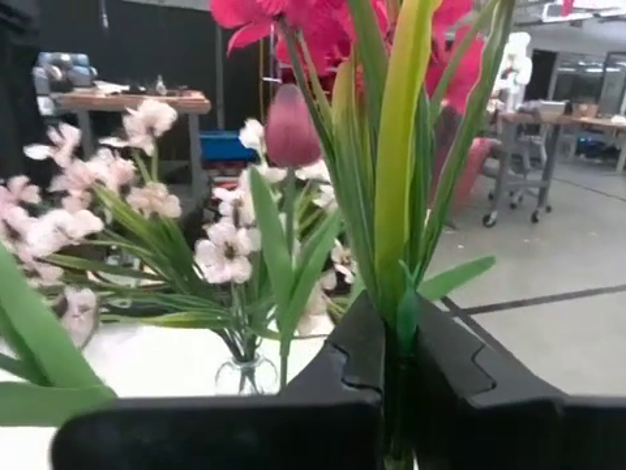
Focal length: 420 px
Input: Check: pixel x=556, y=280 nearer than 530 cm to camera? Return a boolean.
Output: true
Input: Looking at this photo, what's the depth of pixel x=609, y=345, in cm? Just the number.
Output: 192.5
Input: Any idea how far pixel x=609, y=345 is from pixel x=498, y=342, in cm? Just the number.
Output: 55.8
